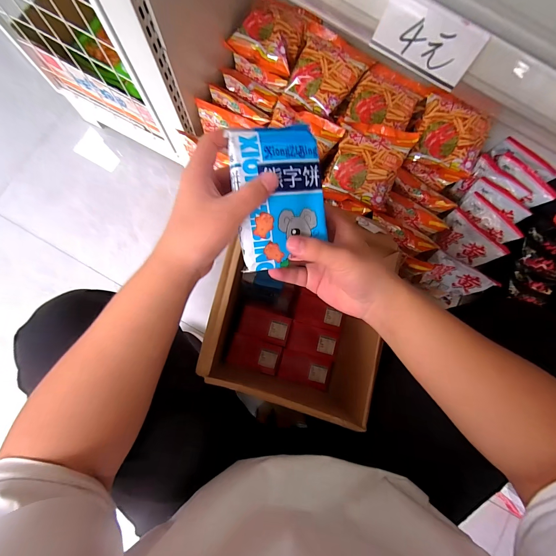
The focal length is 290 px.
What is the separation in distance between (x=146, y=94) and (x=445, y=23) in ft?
1.624

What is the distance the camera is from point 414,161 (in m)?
0.592

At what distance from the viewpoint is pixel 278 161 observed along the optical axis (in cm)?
27.5

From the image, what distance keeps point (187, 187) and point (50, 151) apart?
0.795 metres

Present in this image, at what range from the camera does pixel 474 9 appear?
7.79 inches

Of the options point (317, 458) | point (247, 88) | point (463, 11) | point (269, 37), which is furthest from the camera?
point (247, 88)

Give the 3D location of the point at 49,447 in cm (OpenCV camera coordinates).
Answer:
(-20.4, 15.1, 25.9)

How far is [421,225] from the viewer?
1.913 ft

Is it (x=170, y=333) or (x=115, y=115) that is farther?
(x=115, y=115)

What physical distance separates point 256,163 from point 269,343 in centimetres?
41.1

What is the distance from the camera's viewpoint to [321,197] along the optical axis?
0.292m

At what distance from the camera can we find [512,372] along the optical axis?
10.56 inches

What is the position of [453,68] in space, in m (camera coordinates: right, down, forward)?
(0.135, -0.161, 0.223)

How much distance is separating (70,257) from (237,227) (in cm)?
70.6

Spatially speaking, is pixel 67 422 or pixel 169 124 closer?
pixel 67 422

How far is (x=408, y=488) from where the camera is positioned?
354mm

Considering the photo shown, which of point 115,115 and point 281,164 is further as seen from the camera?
point 115,115

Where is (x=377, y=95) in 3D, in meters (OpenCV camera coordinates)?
(0.186, -0.343, 0.543)

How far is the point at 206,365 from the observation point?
1.309 feet

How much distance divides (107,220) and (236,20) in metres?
0.565

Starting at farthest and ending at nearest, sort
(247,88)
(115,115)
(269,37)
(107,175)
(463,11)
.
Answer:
(107,175)
(115,115)
(247,88)
(269,37)
(463,11)

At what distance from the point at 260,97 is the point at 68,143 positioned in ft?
1.902

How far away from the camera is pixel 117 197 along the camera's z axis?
79.6 cm
